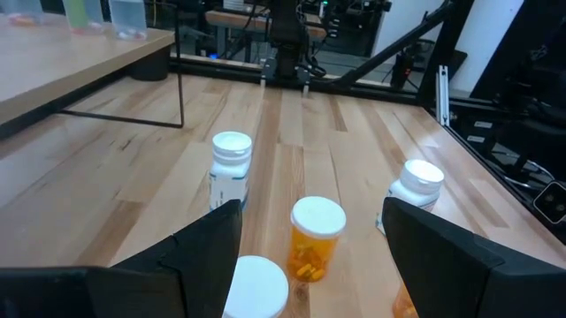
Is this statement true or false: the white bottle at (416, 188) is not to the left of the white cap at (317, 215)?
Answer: true
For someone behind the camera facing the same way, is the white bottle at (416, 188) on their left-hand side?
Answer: no
